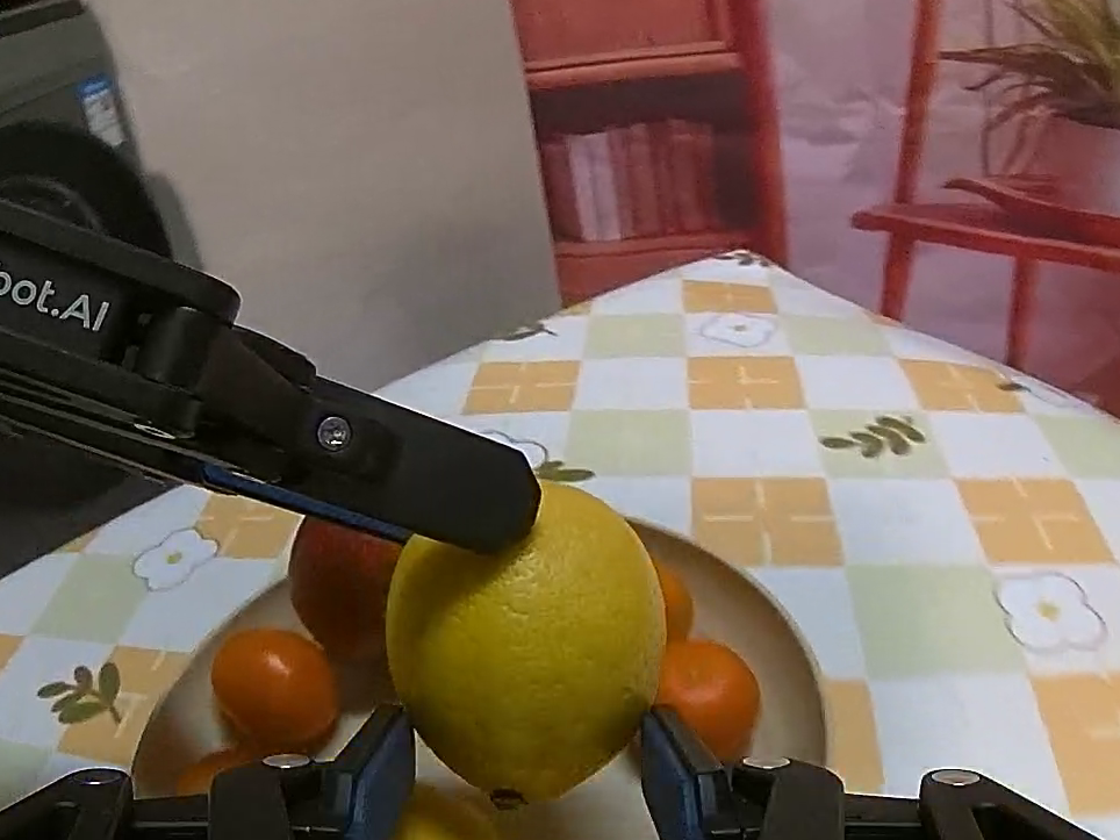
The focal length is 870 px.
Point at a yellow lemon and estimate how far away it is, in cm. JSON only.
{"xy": [524, 658], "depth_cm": 13.3}
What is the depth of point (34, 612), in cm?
33.9
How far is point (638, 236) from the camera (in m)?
0.733
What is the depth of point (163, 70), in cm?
99.5
